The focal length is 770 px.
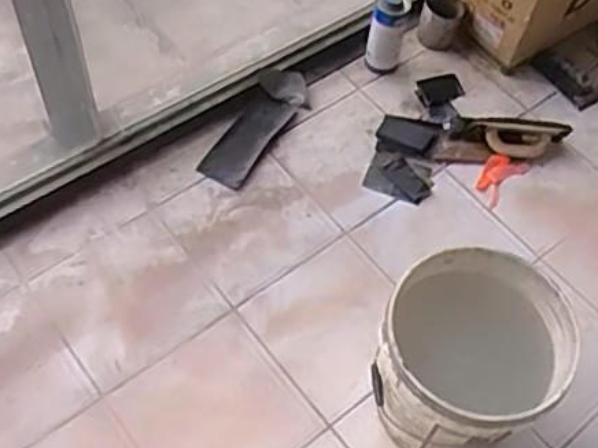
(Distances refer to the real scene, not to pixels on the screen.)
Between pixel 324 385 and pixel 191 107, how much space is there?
2.479 feet

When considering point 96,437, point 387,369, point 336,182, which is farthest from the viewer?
point 336,182

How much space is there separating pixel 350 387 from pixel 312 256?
313 mm

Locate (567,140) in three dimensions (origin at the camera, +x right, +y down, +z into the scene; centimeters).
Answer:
(66.0, -20.6, 186.9)

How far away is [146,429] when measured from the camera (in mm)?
1511

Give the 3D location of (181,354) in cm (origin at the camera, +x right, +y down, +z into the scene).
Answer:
(-24.2, 26.8, 159.0)

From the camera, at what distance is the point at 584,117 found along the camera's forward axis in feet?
6.464

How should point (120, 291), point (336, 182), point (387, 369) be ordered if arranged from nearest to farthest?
1. point (387, 369)
2. point (120, 291)
3. point (336, 182)

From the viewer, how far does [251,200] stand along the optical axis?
5.813 ft

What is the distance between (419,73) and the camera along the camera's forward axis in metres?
1.981

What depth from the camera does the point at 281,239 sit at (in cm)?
171.2

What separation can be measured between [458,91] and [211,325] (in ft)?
2.889

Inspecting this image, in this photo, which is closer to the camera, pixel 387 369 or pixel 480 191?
pixel 387 369

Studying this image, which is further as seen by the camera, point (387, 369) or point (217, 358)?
point (217, 358)

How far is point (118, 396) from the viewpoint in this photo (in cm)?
151.1

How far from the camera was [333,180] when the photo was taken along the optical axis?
1813mm

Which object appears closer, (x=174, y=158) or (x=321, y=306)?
(x=321, y=306)

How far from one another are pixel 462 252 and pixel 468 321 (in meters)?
0.120

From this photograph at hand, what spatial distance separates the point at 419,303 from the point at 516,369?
0.201 meters

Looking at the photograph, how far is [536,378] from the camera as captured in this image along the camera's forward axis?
131.5cm

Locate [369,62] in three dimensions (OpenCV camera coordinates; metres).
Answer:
(0.182, -0.418, 1.964)

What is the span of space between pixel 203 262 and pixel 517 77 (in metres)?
0.959

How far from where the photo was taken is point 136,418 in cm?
151.1
